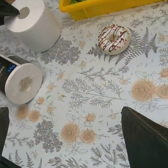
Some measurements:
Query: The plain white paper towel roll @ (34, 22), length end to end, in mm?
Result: 147
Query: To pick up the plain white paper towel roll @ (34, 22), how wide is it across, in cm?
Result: 10.2
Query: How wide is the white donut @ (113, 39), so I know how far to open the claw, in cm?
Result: 6.7
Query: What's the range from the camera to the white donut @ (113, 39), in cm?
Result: 46.0
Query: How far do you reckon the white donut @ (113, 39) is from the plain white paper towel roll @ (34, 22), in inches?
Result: 7.2
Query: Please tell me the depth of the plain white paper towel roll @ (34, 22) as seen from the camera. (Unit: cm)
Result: 48.8
